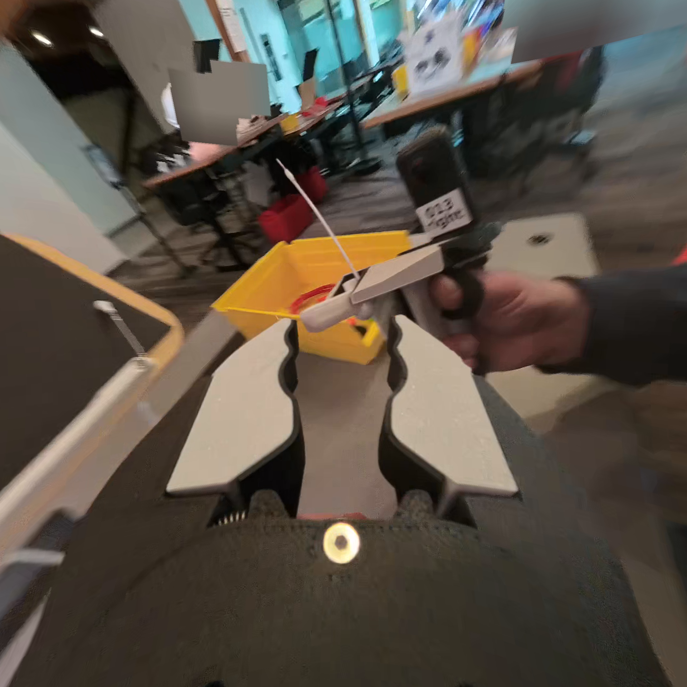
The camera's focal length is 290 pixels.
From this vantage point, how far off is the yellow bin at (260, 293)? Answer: 22.7 in.
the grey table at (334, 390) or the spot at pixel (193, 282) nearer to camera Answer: The grey table at (334, 390).
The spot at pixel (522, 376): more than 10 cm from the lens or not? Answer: Yep.
